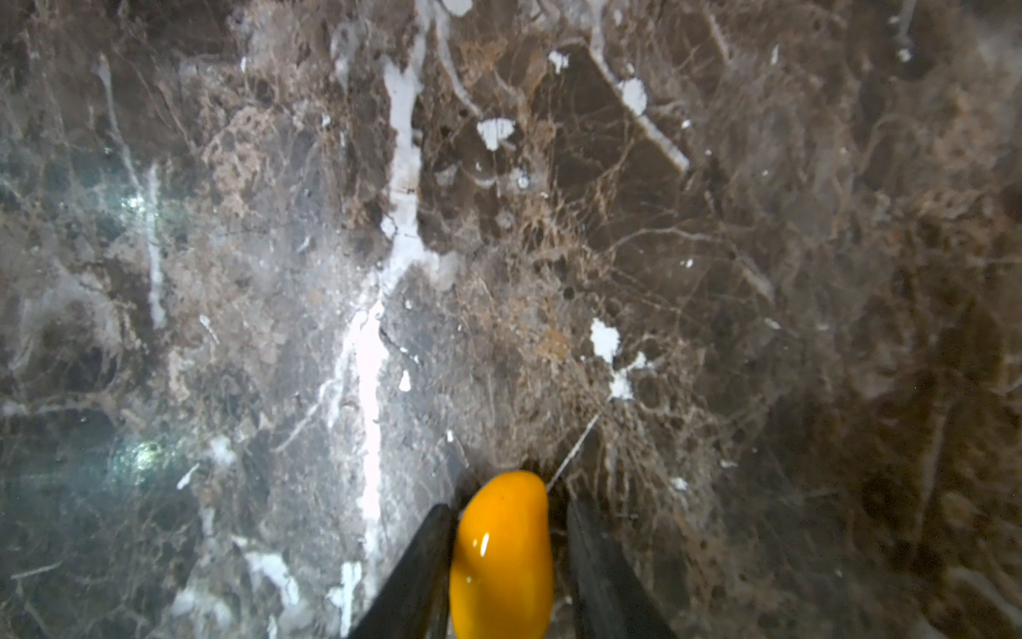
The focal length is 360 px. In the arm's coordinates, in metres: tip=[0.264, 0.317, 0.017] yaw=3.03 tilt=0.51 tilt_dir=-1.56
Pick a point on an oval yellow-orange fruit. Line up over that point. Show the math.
Oval yellow-orange fruit: pixel (502, 564)
Going straight down, the gripper lands at: (507, 519)
Offset right in the image: about -0.001 m
Offset up in the image: about -0.004 m
Image right, in the arm's axes = (cos(yaw), sin(yaw)) = (cos(3.03), sin(3.03)) = (-0.994, 0.111)
Image up, in the arm's axes = (-sin(yaw), cos(yaw)) = (-0.111, -0.994)
Move = offset right * image right + offset up * image up = -0.001 * (-0.994, 0.111) + (-0.004) * (-0.111, -0.994) = (0.001, 0.004) m
Goal = tip + move = (0.264, 0.317) + (0.001, 0.004) = (0.265, 0.321) m
Length of the move = sqrt(0.001^2 + 0.004^2) = 0.004 m
Lined up to begin with (within 0.02 m)? 0.004 < 0.02, so yes
